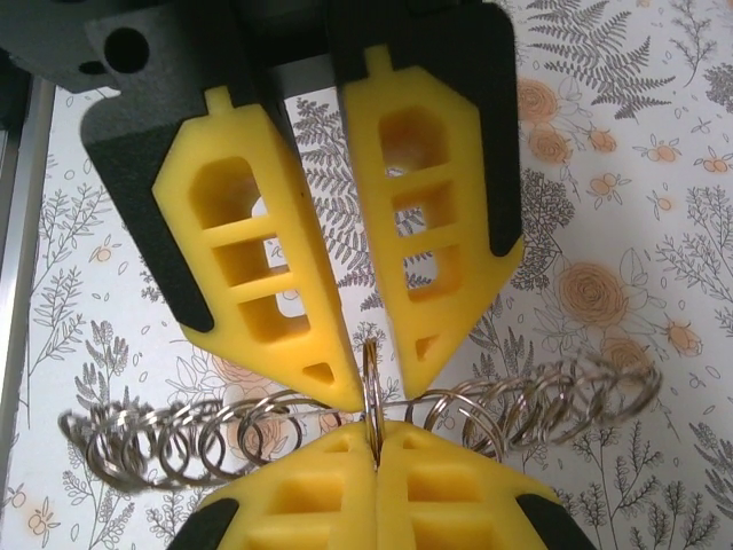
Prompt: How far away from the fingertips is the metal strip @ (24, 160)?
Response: 29.9 cm

